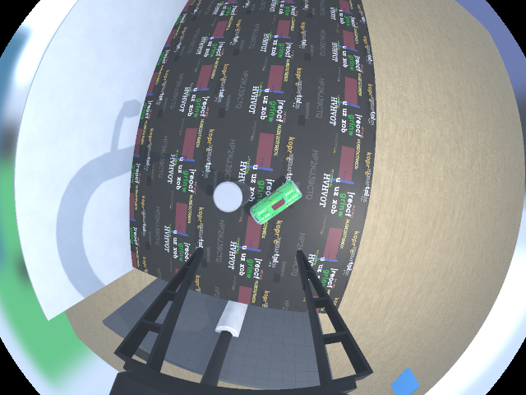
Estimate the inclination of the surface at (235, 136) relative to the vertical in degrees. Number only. 90
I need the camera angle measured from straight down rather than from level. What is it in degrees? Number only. 7
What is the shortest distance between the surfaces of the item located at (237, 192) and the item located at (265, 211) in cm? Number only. 1.6
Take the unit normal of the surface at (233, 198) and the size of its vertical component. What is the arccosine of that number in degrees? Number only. 0
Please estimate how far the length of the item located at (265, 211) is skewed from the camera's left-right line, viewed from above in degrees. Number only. 36
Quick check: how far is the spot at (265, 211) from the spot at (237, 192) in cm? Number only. 10.0
